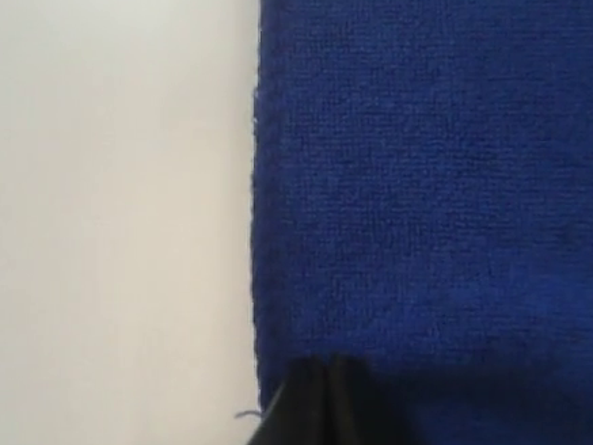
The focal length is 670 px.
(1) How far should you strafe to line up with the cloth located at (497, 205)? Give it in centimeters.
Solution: It comes to 3.1 cm right.
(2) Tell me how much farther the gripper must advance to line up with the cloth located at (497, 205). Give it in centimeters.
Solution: Looks like 1.4 cm.
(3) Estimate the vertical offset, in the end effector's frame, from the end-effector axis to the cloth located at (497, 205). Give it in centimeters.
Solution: Shift 3.3 cm up.
